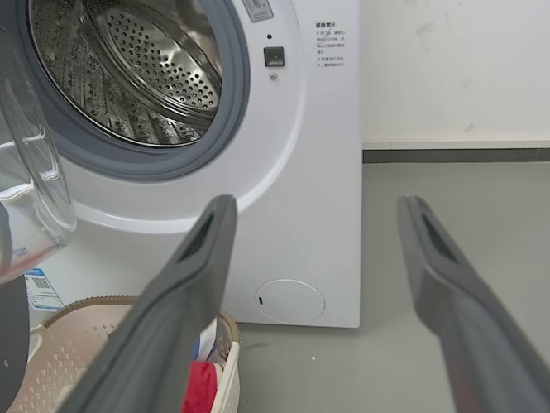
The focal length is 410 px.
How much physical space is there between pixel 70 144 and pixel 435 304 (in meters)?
0.602

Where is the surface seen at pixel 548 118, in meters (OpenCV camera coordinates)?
(0.714, -0.229, 0.997)

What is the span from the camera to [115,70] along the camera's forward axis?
0.866 m

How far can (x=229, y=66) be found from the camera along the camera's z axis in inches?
18.41

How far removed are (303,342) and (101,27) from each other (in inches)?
28.82

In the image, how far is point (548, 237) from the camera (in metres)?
0.837

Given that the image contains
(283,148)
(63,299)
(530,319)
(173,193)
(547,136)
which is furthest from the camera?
(547,136)

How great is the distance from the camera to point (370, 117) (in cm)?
107.7

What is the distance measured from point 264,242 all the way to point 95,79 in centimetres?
49.7

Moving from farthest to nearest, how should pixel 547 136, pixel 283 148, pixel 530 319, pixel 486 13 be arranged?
pixel 547 136 → pixel 486 13 → pixel 530 319 → pixel 283 148

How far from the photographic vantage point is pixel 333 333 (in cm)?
72.5

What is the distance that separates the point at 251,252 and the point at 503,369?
559 millimetres

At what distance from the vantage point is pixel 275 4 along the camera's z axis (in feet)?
1.375

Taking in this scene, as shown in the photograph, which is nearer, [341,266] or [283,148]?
[283,148]

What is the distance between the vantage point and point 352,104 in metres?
0.449

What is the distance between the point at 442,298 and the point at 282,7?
0.406m

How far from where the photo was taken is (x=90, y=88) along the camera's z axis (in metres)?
0.780

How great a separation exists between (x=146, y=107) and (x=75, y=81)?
0.463ft

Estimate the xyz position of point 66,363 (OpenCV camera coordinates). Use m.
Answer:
(-0.313, 0.235, 0.646)

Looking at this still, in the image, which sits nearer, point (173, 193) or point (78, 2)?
point (173, 193)

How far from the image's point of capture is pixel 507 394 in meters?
0.062

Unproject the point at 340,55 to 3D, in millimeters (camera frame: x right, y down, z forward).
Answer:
(68, -159, 419)

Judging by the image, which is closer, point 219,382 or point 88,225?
point 219,382
